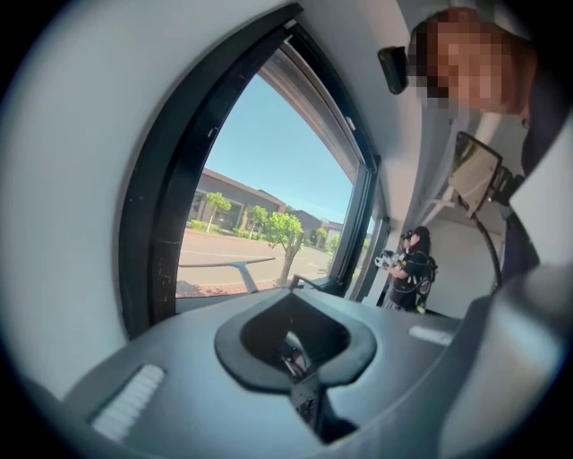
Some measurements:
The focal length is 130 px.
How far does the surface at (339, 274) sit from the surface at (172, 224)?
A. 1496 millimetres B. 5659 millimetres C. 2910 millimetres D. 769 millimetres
D. 769 millimetres
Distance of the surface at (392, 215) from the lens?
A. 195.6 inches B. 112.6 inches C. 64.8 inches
C. 64.8 inches
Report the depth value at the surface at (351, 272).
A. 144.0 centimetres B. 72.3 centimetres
B. 72.3 centimetres
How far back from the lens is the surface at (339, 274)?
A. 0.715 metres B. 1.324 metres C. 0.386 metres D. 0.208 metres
A. 0.715 metres
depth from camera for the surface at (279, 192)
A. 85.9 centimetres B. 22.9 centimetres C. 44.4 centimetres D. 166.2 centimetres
C. 44.4 centimetres
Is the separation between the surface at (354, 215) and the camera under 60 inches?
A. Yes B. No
A. Yes
